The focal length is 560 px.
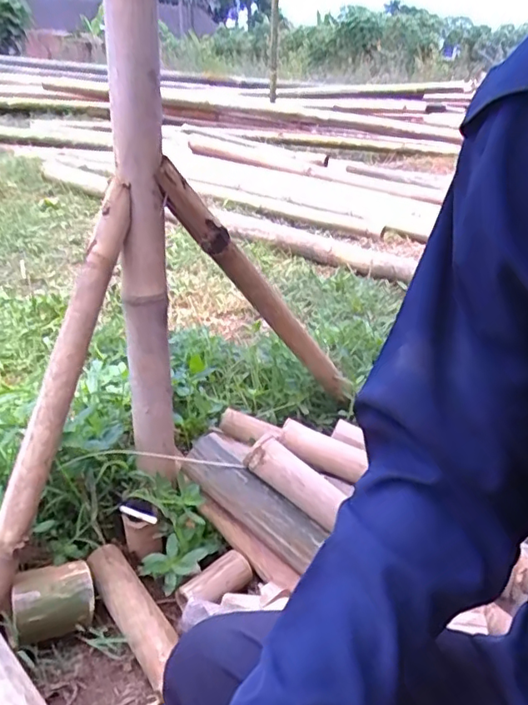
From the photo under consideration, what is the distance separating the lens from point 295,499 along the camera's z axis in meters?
0.76

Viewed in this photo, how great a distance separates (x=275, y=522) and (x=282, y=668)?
0.45m

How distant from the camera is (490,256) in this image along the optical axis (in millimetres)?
267

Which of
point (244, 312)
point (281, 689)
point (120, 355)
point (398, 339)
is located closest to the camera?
point (281, 689)

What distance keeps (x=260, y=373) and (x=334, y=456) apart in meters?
0.29

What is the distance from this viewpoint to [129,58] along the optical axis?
0.59 metres

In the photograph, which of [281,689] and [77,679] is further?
[77,679]

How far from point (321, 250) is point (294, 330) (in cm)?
86.3

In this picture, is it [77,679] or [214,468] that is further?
[214,468]

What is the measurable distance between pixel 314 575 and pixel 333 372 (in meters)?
0.61

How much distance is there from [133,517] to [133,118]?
1.659 feet

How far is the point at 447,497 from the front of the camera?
1.127 feet

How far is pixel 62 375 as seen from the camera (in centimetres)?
63.1

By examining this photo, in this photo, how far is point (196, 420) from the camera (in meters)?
0.91

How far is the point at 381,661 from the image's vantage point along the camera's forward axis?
12.36 inches

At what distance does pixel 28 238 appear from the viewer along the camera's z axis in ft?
5.17

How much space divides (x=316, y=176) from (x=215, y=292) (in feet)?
3.45

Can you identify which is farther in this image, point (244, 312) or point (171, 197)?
point (244, 312)

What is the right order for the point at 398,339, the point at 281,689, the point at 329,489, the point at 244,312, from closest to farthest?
the point at 281,689, the point at 398,339, the point at 329,489, the point at 244,312

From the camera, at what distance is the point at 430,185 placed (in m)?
2.20

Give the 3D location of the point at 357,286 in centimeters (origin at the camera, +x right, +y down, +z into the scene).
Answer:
(25.4, -17.9, 151.7)

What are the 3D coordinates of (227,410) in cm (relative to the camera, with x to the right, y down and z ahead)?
(-6.3, 10.0, 96.7)

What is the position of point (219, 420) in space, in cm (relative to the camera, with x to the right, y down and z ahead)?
(-7.6, 11.6, 95.4)
